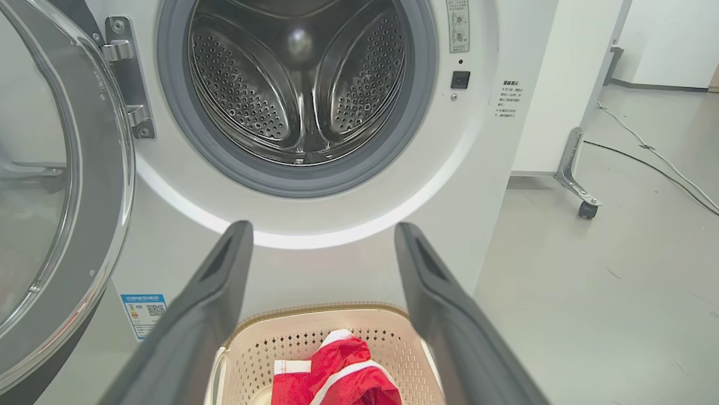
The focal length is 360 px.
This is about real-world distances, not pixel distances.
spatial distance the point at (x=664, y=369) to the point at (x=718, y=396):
7.9 cm
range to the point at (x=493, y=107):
43.4 cm
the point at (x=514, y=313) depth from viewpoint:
73.6 cm
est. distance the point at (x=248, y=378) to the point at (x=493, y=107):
48.2 cm
